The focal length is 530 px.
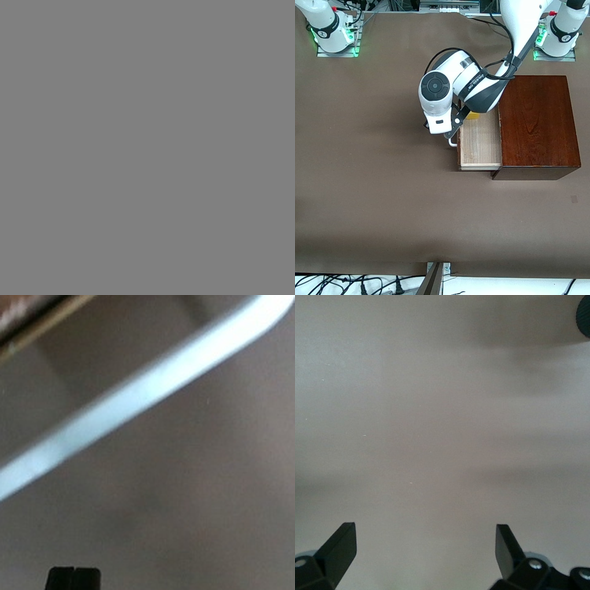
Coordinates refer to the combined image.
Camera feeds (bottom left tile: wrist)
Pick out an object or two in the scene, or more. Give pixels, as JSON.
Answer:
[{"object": "handle", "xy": [76, 430]}]

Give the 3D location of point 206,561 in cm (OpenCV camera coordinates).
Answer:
(3.3, 6.8, 31.4)

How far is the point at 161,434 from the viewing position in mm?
293

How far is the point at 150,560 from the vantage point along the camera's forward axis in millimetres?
318

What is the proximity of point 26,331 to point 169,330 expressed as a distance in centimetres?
17.6

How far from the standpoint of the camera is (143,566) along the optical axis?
0.32m

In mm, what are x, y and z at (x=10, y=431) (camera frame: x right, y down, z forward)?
(-79, -6, 303)

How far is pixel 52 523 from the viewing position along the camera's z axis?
1.044ft

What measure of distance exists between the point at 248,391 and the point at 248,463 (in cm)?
3.9

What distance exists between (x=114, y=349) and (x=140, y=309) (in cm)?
2.5

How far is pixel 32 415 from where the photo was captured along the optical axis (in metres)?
0.30

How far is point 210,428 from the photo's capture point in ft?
0.95

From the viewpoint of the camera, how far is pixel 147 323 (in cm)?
27.5

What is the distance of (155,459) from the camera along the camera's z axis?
0.30 metres

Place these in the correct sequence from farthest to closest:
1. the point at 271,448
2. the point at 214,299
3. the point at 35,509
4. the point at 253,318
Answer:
the point at 35,509, the point at 271,448, the point at 214,299, the point at 253,318

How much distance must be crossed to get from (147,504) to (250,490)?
0.06m

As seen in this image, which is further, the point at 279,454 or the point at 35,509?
the point at 35,509
